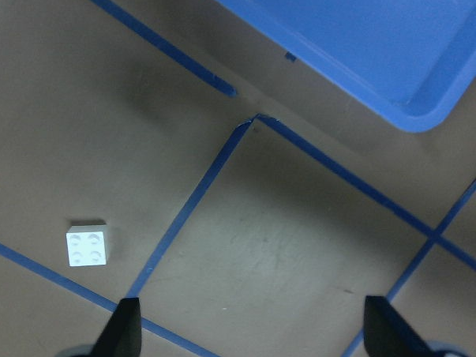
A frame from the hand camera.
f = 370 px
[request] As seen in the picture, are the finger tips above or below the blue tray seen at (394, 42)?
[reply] The finger tips appear below the blue tray seen at (394, 42) in the picture.
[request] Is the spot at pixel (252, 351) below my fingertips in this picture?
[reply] Yes.
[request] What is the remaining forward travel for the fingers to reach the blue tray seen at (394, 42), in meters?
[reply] Estimated 0.165 meters.
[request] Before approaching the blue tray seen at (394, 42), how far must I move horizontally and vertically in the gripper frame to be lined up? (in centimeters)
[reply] You'd move 13.1 centimeters right and 15.0 centimeters up.
